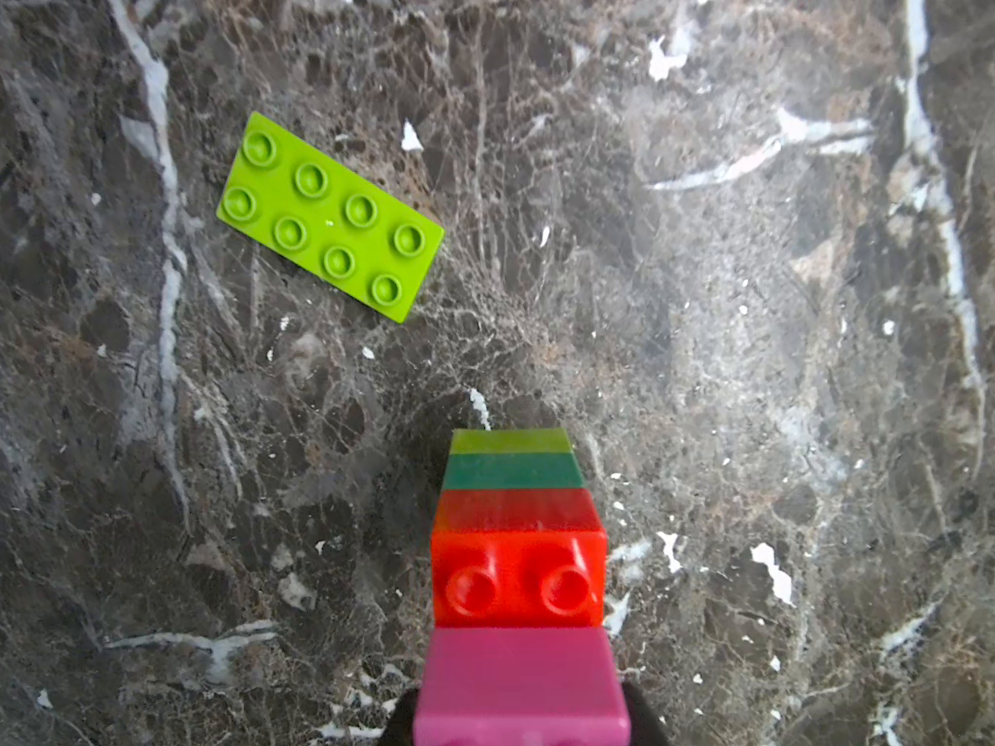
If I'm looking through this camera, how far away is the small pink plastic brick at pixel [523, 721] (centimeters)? Maybe 7.3 centimeters.
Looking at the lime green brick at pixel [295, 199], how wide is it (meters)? 0.032 meters or so.
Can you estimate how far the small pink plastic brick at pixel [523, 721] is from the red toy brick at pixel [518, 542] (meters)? Straight line: 0.027 meters.
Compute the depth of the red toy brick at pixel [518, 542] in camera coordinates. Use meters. It's roughly 0.090 meters from the lens.
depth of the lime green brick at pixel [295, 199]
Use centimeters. The lime green brick at pixel [295, 199] sits about 15.3 centimeters away.
